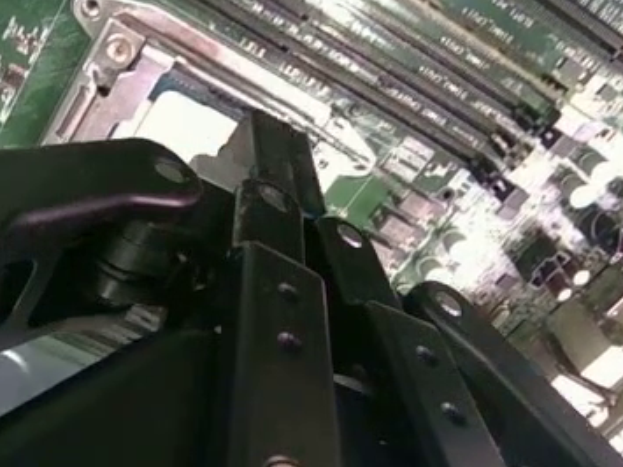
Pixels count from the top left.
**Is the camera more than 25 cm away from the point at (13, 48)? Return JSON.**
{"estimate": false}

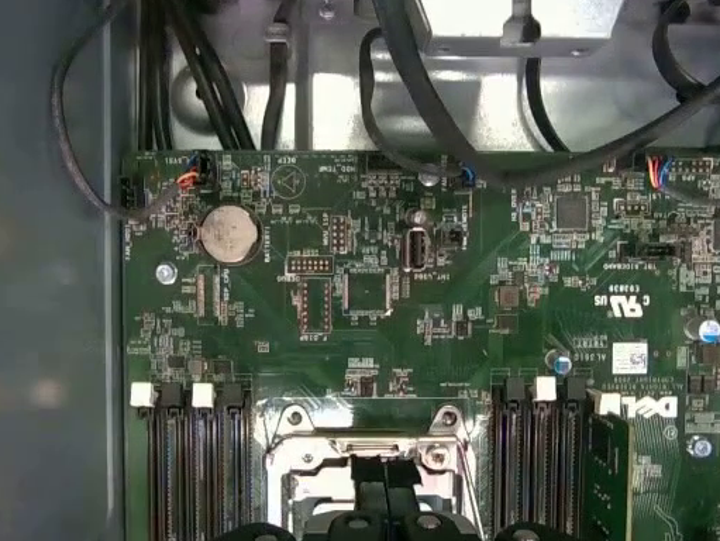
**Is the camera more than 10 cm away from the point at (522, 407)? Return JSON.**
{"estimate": true}

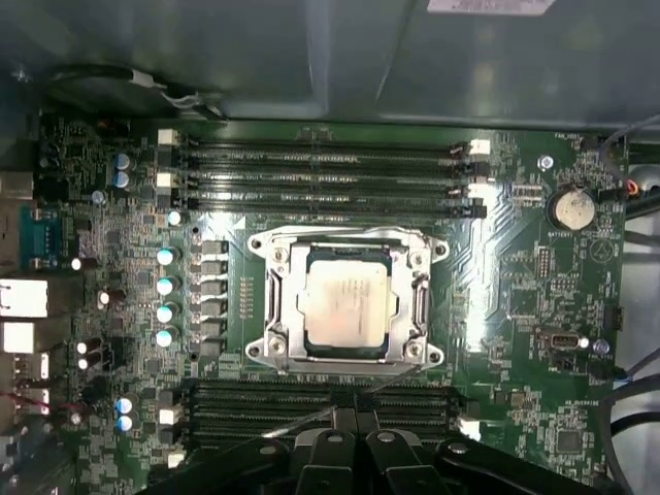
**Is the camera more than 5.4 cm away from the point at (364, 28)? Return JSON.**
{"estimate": true}

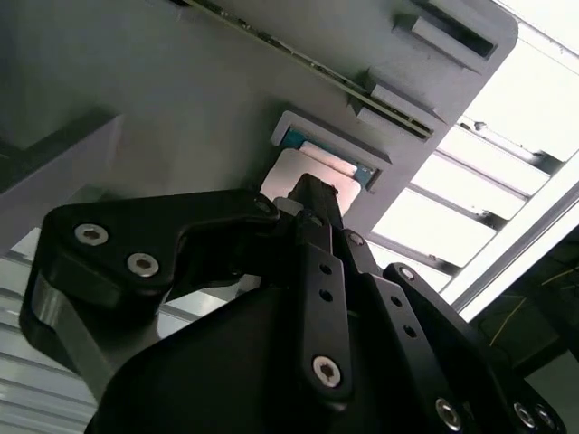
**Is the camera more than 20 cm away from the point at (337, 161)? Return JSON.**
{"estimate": false}

